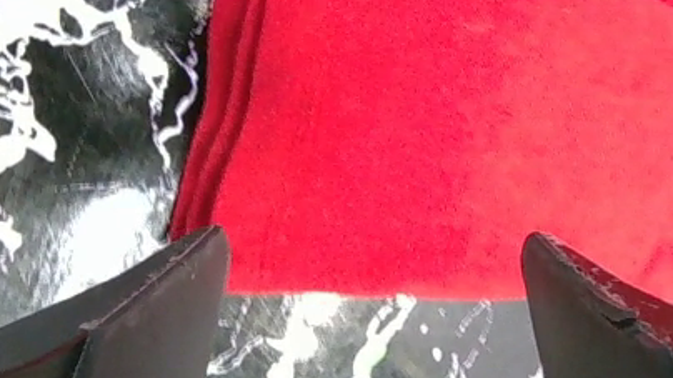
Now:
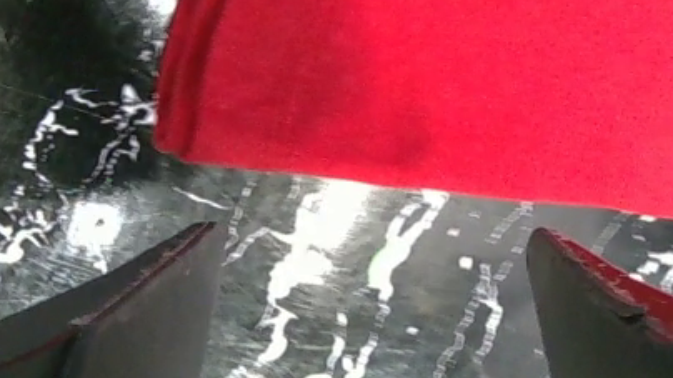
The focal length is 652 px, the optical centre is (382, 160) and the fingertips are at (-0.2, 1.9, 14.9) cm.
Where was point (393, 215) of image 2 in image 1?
[371, 317]
